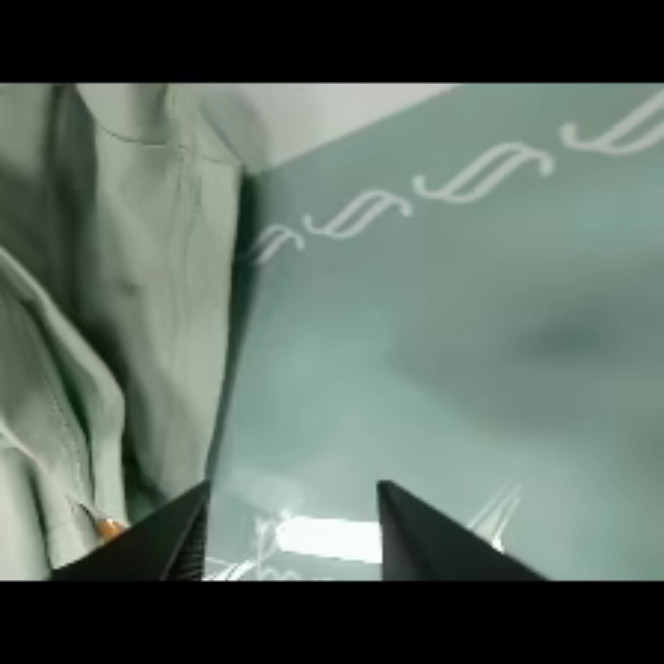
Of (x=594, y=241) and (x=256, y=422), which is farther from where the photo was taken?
(x=256, y=422)

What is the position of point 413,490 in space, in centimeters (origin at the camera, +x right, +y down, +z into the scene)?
(3.9, 3.8, 21.2)

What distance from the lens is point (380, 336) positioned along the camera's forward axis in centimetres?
20.0

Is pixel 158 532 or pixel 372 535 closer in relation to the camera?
pixel 158 532

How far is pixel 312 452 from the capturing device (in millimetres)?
235

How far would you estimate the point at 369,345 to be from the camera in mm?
204

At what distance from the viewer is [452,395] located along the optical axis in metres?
0.191

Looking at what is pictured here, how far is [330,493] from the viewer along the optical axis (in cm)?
23.6

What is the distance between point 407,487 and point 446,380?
0.042m

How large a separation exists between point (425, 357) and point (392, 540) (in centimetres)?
5.2

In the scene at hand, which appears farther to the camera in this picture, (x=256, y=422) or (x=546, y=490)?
(x=256, y=422)

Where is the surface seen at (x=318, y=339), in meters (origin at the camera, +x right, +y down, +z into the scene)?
(0.010, -0.009, 0.217)

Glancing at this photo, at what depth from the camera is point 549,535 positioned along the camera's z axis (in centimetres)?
18.5

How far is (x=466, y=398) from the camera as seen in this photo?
0.617ft

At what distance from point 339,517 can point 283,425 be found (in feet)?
0.123

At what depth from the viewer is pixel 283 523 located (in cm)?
25.8

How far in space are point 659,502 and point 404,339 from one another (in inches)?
2.97

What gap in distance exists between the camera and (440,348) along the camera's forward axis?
0.188 meters

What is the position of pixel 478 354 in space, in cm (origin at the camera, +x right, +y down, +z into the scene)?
(5.1, -0.4, 18.1)

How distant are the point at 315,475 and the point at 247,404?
0.037 metres
